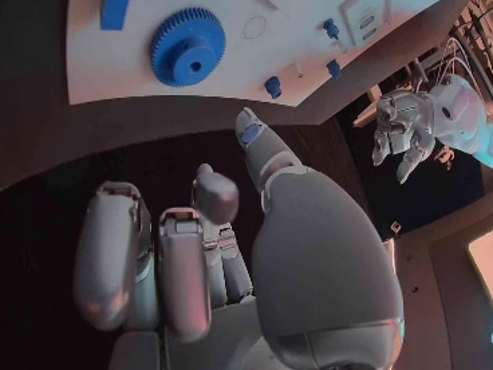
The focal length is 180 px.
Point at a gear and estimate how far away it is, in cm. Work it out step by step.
Location: (185, 44)
Opposite edges: (187, 8), (187, 86)
Size in the image = 86 − 8 = 78 px
Actual size ≈ 4.7 cm
Depth = focal length × actual size ÷ size in the image = 180 × 4.7 ÷ 78 = 10.8 cm
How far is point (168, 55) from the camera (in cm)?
10.2
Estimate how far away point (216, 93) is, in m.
0.20
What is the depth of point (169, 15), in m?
0.09
